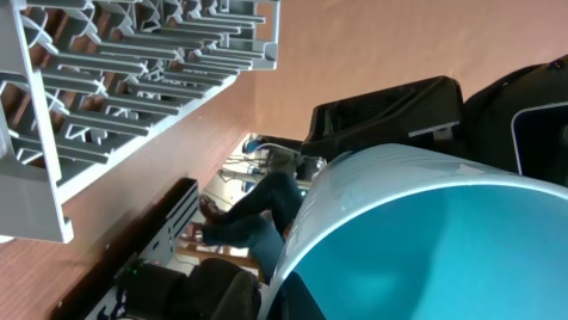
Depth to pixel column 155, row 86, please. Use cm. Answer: 41.7 cm
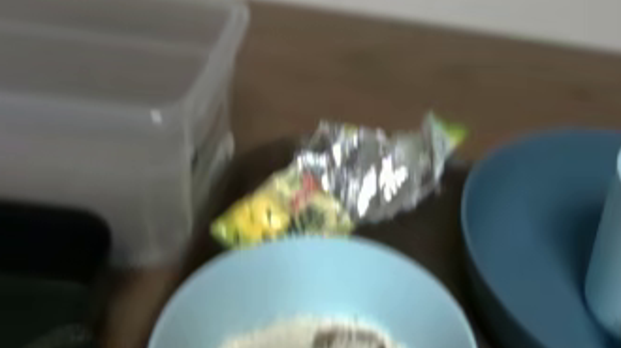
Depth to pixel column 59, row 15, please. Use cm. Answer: 37.8 cm
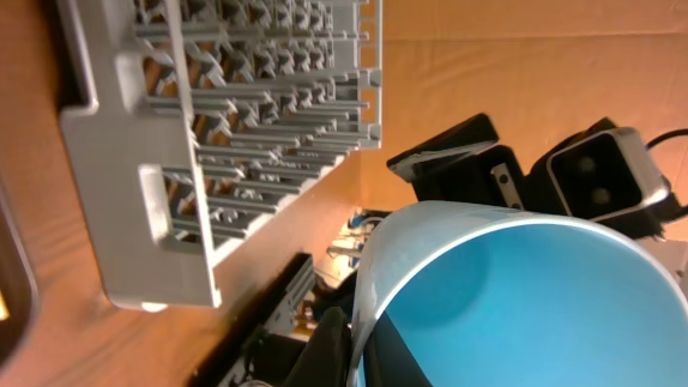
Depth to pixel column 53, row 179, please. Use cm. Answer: 26.4 cm
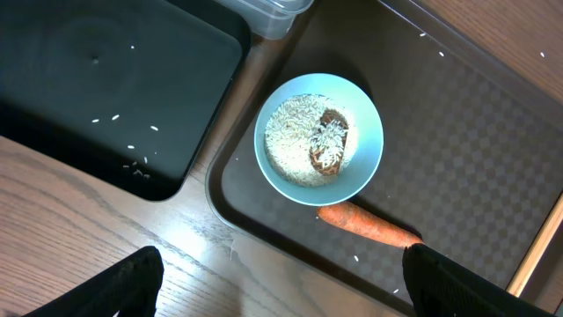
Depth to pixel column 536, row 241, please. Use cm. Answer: 34.3 cm
